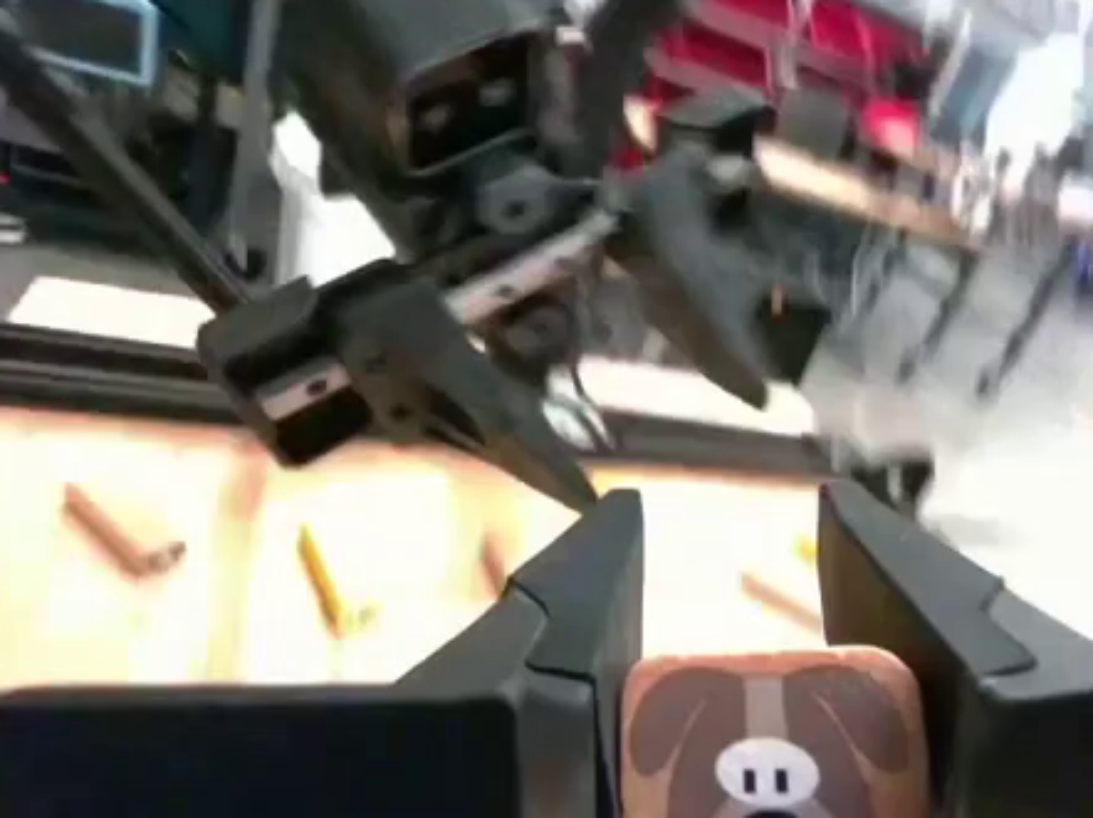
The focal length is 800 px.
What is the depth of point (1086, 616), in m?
2.442
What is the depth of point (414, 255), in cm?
23.0
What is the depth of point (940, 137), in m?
3.915
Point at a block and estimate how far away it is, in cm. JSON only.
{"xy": [760, 732], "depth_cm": 6.3}
